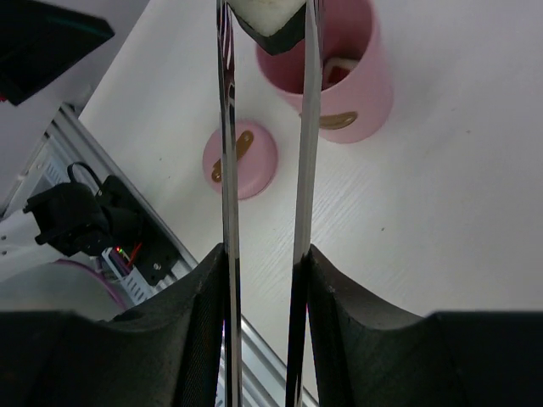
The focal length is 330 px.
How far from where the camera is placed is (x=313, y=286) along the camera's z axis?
11.0 centimetres

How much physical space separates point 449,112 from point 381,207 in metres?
0.126

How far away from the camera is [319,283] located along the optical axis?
0.327ft

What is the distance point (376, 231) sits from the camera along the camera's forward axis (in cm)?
38.1

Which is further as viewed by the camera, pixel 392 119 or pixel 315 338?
pixel 392 119

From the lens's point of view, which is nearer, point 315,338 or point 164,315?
point 164,315

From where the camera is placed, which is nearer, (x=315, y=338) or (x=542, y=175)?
(x=315, y=338)

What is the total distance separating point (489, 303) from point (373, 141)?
0.209 meters

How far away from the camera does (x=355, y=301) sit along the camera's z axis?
84 mm

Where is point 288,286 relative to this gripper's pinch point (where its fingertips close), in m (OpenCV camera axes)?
(0.026, 0.083, 0.271)

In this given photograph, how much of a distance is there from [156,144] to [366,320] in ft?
1.709

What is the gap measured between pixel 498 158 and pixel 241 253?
31.7 cm

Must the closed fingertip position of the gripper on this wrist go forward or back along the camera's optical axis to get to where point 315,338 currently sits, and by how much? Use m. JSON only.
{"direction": "back", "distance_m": 0.041}

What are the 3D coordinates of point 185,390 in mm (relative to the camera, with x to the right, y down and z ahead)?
(-18, 39, 70)

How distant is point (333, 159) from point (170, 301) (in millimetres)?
349

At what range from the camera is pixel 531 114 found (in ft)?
1.075

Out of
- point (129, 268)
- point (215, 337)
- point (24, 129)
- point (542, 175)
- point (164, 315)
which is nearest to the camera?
point (164, 315)

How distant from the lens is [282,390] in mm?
410

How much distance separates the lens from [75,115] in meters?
0.626

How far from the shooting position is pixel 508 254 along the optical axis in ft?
1.070

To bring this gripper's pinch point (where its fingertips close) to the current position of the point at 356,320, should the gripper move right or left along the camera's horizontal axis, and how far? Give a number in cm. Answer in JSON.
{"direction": "right", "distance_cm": 1.9}

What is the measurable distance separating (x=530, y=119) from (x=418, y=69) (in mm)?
123

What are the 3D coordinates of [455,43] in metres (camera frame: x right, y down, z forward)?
(0.204, -0.177, 0.362)

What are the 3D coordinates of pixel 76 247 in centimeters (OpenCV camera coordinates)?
(-24.3, 5.4, 41.4)

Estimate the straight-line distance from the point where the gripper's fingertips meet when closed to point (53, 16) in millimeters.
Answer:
203

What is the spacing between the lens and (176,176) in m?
0.510

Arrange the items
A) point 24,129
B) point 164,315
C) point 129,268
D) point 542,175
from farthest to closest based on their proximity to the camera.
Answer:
point 24,129 → point 129,268 → point 542,175 → point 164,315
